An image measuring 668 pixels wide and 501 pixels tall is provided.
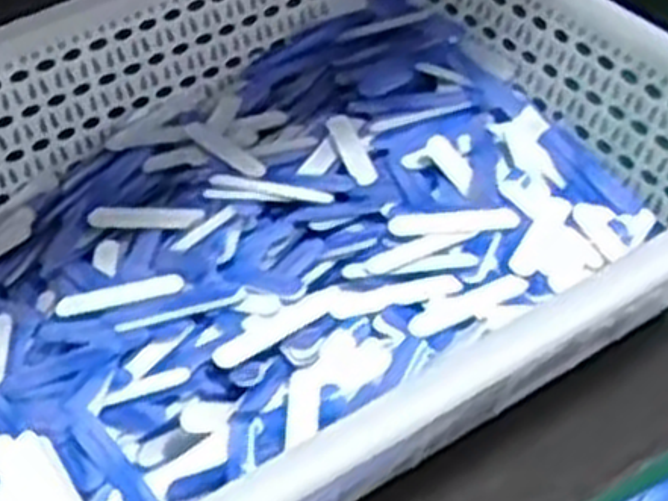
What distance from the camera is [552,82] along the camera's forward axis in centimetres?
53.3

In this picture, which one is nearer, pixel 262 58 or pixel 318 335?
pixel 318 335

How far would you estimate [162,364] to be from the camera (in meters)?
0.443

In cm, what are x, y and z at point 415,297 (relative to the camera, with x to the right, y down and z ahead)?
(3.0, 1.7, 44.5)

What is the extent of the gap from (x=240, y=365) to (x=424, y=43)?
0.216m

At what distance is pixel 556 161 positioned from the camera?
0.519 m

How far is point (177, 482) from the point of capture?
1.314ft

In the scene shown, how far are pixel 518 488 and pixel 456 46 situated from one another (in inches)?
9.09

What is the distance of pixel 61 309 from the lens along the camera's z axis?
46.1 cm

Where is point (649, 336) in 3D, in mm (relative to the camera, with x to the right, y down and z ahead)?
(124, 34, 483)

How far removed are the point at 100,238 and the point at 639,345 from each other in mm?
222

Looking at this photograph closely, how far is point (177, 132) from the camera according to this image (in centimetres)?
52.8

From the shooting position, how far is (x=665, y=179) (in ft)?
1.631

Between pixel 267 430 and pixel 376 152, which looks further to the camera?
pixel 376 152

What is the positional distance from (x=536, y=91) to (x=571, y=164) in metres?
0.044

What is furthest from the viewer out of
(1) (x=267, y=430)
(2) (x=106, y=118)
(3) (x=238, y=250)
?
(2) (x=106, y=118)

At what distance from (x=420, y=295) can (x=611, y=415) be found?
0.272 feet

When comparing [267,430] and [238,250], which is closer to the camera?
[267,430]

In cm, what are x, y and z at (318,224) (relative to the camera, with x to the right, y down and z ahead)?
(-0.6, -1.0, 47.7)

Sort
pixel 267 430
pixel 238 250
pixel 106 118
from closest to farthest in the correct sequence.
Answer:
pixel 267 430
pixel 238 250
pixel 106 118

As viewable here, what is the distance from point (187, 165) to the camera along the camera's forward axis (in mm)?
516

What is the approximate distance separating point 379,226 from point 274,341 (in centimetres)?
6.9

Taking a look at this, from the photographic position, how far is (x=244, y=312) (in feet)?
1.445
